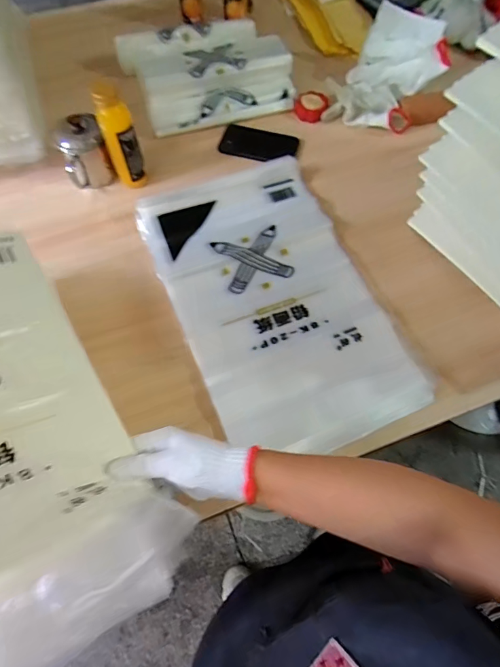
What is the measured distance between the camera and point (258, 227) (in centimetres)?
69.3

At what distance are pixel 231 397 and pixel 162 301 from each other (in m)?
0.17

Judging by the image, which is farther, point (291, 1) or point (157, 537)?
point (291, 1)

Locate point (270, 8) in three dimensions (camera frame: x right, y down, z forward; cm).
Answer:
(4.6, -74.8, 94.1)

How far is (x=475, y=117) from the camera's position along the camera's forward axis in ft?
1.61

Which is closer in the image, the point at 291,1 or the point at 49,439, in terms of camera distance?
the point at 49,439

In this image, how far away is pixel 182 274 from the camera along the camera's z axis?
64.3 cm

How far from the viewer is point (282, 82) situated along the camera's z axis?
2.576 feet

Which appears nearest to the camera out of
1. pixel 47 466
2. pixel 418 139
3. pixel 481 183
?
pixel 47 466

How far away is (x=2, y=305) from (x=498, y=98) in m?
0.60

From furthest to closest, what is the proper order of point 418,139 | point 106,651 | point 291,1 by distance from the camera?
point 106,651 → point 291,1 → point 418,139

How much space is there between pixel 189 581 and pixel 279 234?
1021 mm

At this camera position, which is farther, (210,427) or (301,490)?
(210,427)

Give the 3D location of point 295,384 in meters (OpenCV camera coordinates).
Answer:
(0.066, 0.073, 0.593)

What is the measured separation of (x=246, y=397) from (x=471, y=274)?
385 mm

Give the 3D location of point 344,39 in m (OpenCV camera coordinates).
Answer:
(0.204, -0.636, 0.884)

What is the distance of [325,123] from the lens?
81.5 centimetres

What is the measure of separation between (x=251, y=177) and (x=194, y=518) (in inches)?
22.57

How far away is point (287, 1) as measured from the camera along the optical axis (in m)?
0.93

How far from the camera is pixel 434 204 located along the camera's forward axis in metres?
0.63

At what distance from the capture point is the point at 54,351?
17.75 inches

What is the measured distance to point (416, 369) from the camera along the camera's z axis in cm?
58.5

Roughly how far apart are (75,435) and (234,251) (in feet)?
1.23
